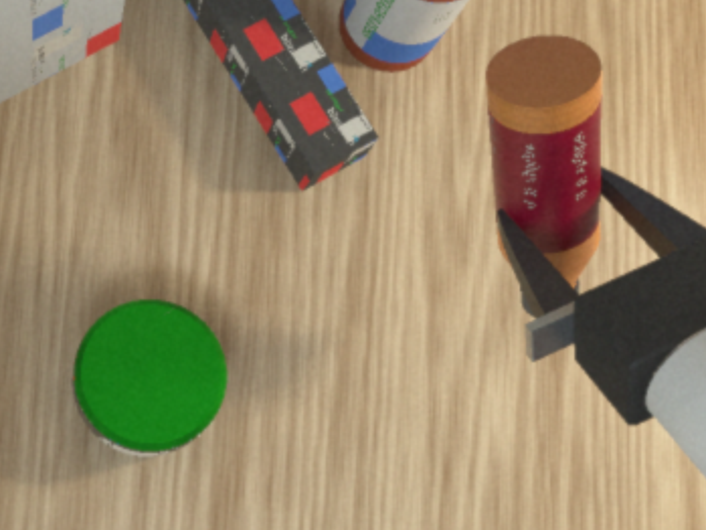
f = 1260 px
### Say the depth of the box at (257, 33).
739 mm

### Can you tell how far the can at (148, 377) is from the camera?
676 mm

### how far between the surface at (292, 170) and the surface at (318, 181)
17 mm

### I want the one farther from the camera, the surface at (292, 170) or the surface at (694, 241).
The surface at (292, 170)

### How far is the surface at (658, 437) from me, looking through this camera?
776 mm

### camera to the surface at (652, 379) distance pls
542 mm

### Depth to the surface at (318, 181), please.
758 mm

